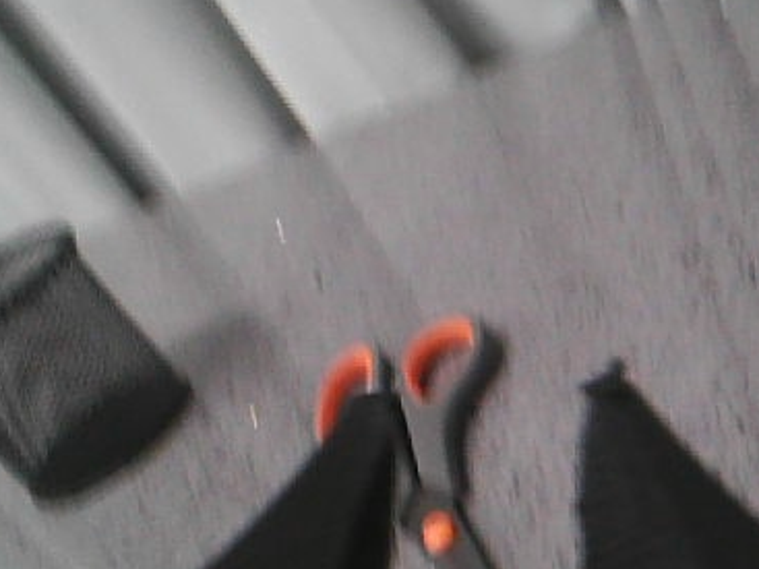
<question>Tell me whether the bin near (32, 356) is left or right of the end effector.
[a] left
[b] right</question>
<answer>a</answer>
<question>How much up-down offset separates the scissors from the TCP's approach line in the tool frame?
[a] up 14 cm
[b] down 14 cm</question>
<answer>b</answer>
<question>Should you shift left or right to be lined up with the scissors?
[a] left
[b] right</question>
<answer>a</answer>
